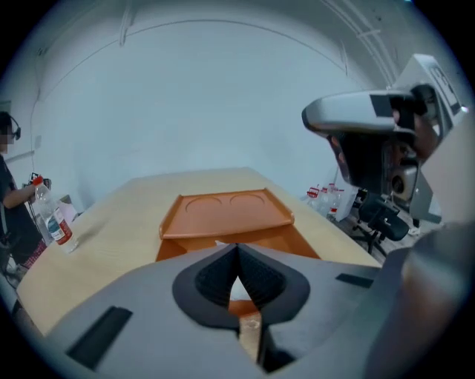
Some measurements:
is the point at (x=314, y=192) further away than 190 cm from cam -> No.
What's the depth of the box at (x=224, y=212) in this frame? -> The camera is 22.9 cm from the box at (x=224, y=212).
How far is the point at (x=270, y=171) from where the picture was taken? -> 100.4 cm or so.
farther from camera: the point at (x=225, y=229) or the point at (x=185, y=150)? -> The point at (x=185, y=150) sits farther back.
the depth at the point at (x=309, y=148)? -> I'd say 101.3 cm.
